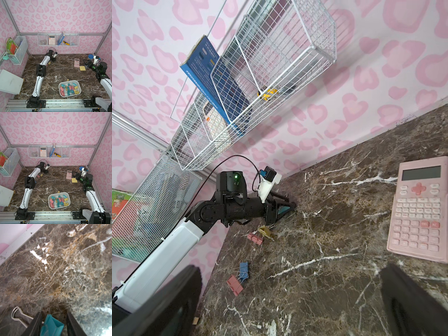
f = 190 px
the pink calculator at (420, 210) side relative to gripper (left/right): right
the pink calculator at (420, 210) distance along gripper axis: 183 mm
